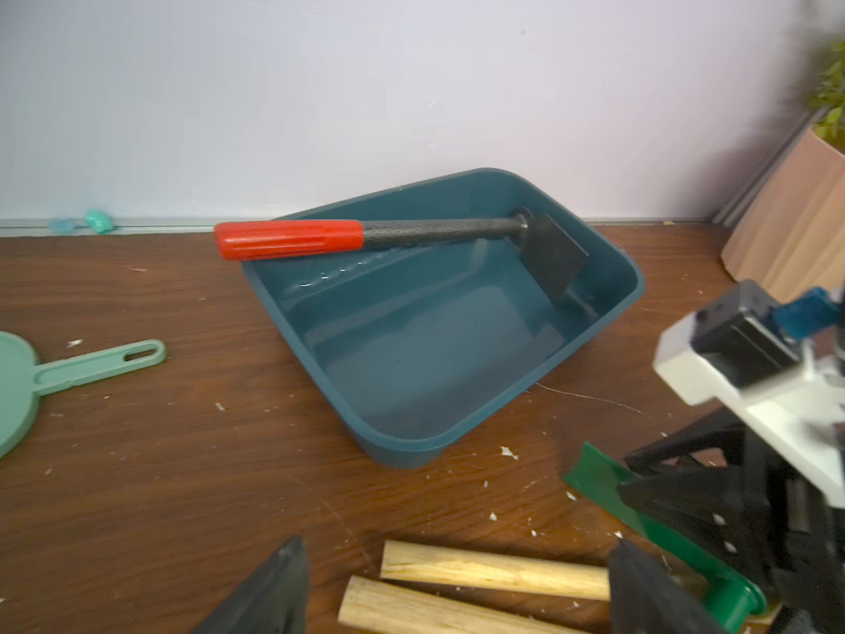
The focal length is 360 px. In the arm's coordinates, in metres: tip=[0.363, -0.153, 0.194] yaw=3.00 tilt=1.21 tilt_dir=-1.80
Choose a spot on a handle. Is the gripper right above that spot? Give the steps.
Handle: at (265, 239)
Spot straight below the gripper: (396, 623)
Offset right in the picture: about -0.128 m
Offset up in the picture: about 0.210 m
Picture right, in the arm's axes = (cos(yaw), sin(yaw)) = (cos(3.00), sin(3.00)) = (-0.990, 0.141)
Picture up, in the arm's axes = (-sin(yaw), cos(yaw)) = (-0.141, -0.990)
Move = offset right * picture right + offset up * picture up = -0.128 * (-0.990, 0.141) + 0.210 * (-0.141, -0.990) = (0.097, -0.226) m
New position = tip + move = (0.363, -0.153) + (0.097, -0.226) = (0.460, -0.379) m
Length of the move = sqrt(0.097^2 + (-0.226)^2) = 0.246 m
Lined up (within 0.02 m)? 0.246 >= 0.02, so no
